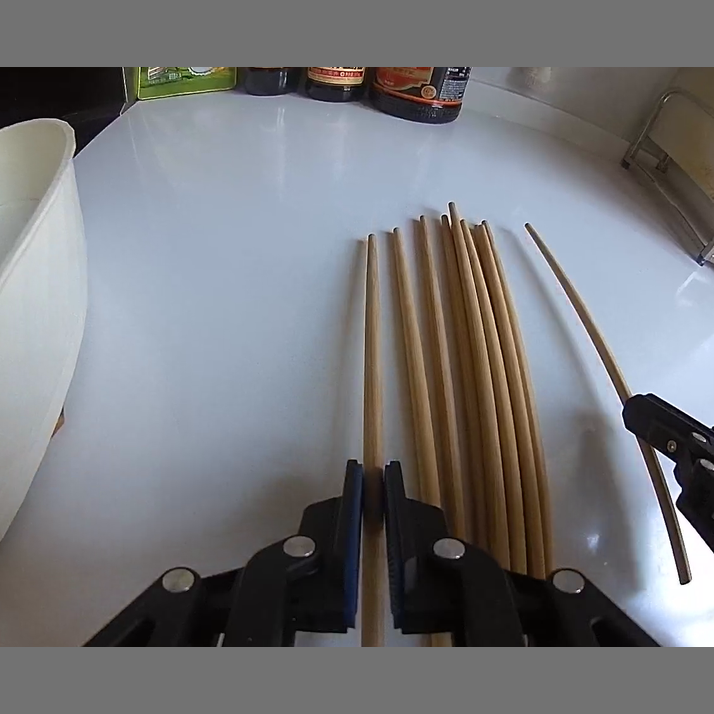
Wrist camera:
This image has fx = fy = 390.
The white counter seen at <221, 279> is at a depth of 187 millimetres.
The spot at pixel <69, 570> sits 100 millimetres from the camera.
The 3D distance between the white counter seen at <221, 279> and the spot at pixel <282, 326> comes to 45 millimetres.
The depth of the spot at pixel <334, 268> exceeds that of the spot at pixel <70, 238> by 82 millimetres.
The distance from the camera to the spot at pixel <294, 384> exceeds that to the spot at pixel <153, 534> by 43 millimetres.
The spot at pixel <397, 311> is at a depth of 189 millimetres.
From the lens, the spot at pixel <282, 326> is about 174 millimetres away.
